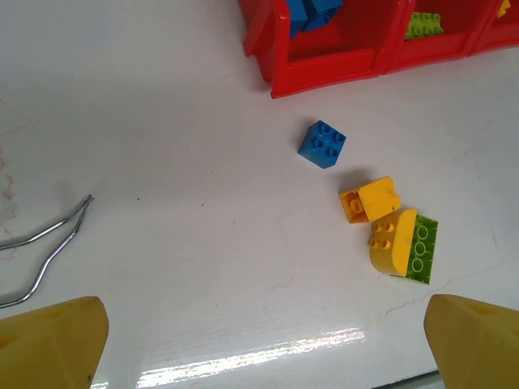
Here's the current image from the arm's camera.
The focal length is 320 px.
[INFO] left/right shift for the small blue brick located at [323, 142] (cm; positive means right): +5.3
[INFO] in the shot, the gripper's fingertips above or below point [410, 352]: above
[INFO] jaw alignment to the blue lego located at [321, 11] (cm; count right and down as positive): [+5.3, -9.7]
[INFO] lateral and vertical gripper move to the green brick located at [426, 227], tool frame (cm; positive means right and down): [+16.4, +9.6]
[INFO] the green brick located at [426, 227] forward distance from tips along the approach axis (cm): 20.5
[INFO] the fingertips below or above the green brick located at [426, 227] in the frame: below
